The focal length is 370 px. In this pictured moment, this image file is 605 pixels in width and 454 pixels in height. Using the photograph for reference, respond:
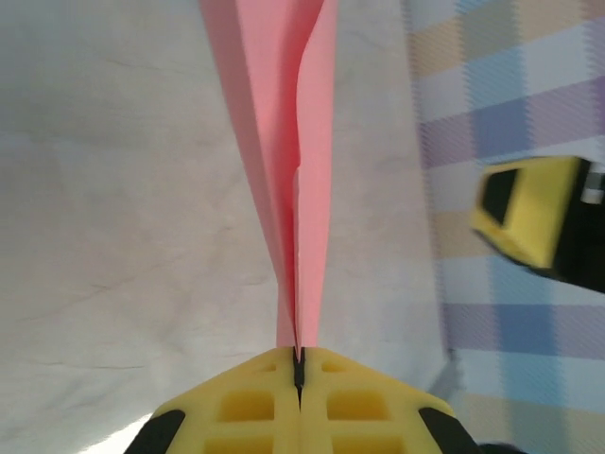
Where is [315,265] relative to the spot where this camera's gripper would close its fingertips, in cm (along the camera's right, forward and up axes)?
(0.4, 0.8, 2.5)

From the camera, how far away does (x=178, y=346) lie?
22.8 cm

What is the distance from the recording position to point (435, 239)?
0.675 metres

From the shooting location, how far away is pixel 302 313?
3.61 inches

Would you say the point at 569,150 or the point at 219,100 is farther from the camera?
the point at 569,150

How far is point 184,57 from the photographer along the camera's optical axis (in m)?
0.253

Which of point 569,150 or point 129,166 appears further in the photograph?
point 569,150

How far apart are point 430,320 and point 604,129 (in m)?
0.389

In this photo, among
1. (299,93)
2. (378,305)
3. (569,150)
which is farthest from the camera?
(569,150)

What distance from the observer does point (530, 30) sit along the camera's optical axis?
0.592 meters

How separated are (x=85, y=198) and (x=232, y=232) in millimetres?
104

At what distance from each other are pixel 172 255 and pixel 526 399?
697mm

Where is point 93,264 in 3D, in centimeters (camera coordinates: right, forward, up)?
(-10.6, 19.2, -1.9)

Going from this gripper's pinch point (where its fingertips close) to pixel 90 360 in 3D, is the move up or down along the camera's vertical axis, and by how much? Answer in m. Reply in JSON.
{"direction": "down", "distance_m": 0.032}

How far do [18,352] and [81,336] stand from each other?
27mm

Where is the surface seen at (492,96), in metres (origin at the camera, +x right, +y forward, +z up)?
(0.336, 0.631, 0.227)

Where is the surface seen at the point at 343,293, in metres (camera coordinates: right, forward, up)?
(0.049, 0.393, -0.069)

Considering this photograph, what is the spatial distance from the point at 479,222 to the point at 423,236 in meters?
0.465

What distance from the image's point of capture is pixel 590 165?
0.181 metres

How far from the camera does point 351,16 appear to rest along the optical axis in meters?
0.476

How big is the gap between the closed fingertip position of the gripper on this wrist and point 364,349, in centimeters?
35.0

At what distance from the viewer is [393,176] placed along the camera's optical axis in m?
0.538

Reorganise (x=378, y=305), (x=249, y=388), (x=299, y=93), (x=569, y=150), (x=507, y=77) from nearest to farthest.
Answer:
1. (x=249, y=388)
2. (x=299, y=93)
3. (x=378, y=305)
4. (x=569, y=150)
5. (x=507, y=77)

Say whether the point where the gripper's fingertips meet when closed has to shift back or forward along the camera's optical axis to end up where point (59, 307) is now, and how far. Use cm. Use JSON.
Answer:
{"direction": "forward", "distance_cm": 8.5}

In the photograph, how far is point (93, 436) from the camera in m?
0.184

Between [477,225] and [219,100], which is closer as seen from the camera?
[477,225]

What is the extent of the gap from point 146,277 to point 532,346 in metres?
0.670
